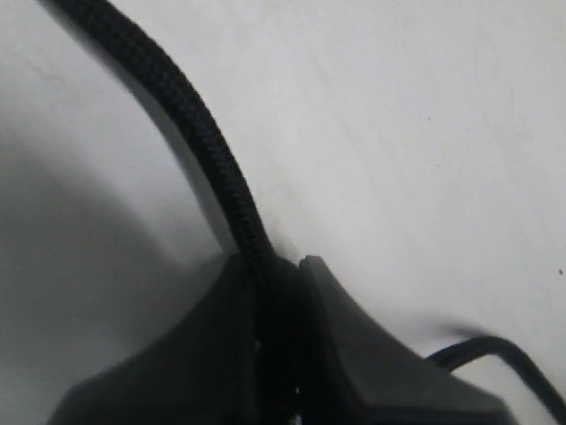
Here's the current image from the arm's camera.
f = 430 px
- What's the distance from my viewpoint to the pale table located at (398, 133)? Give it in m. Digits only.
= 0.150
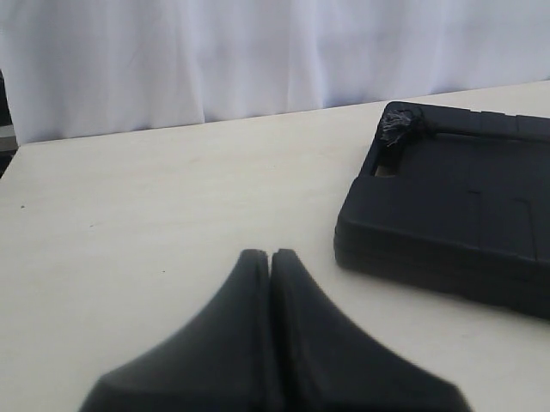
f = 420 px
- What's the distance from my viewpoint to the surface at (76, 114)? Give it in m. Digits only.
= 0.614
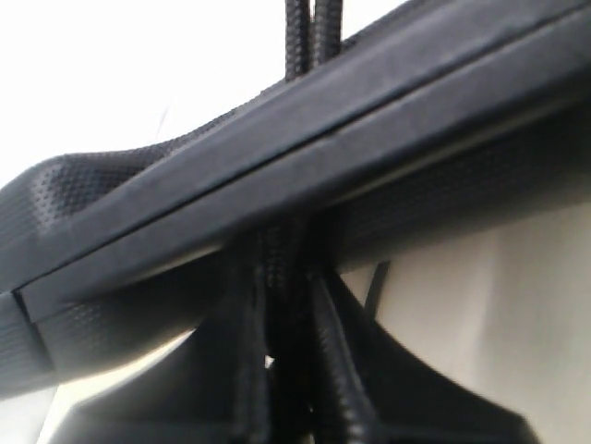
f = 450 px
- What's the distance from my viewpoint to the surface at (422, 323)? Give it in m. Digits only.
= 0.248
